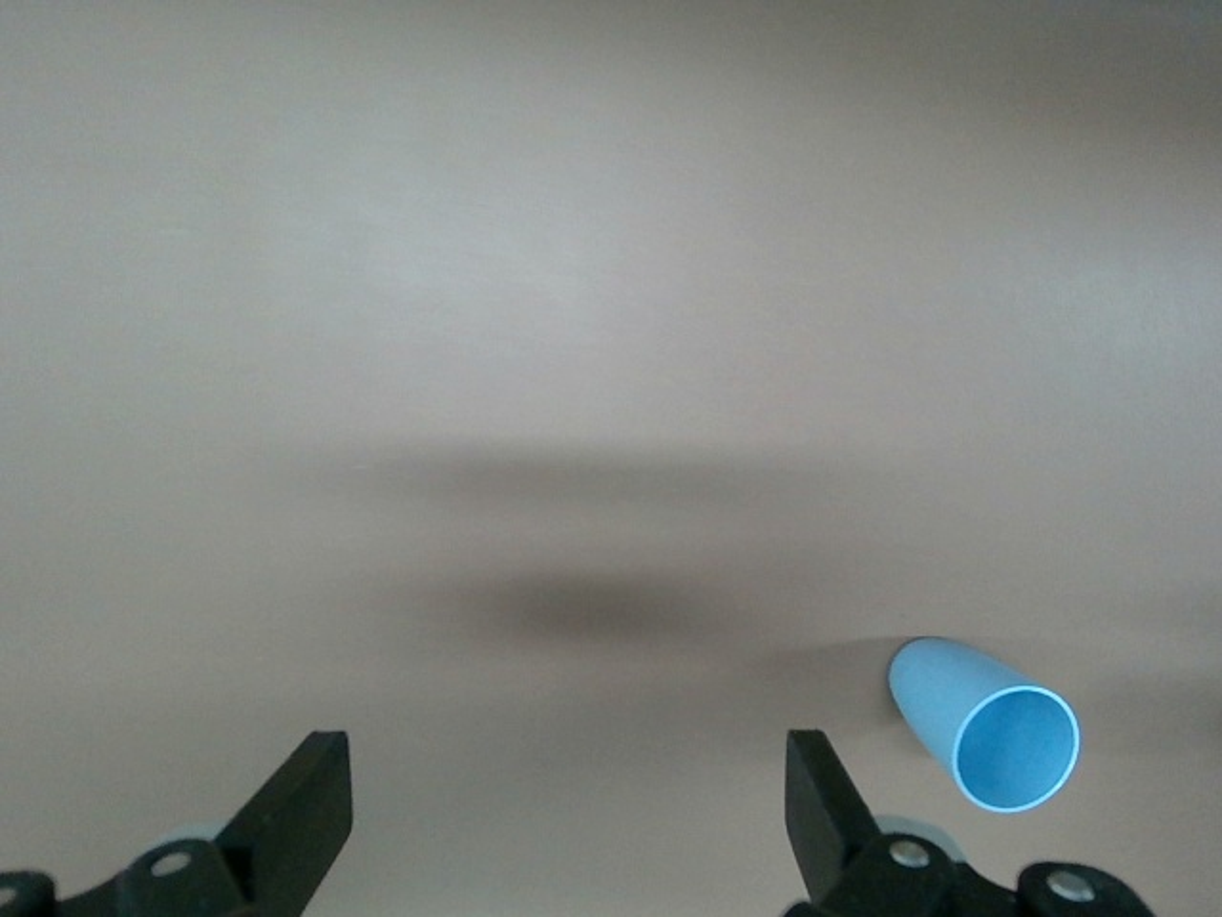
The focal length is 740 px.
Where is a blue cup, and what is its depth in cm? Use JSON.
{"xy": [995, 726], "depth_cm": 45.2}
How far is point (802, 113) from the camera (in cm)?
43.1
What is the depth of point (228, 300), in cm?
41.4
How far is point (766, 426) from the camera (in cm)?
46.6
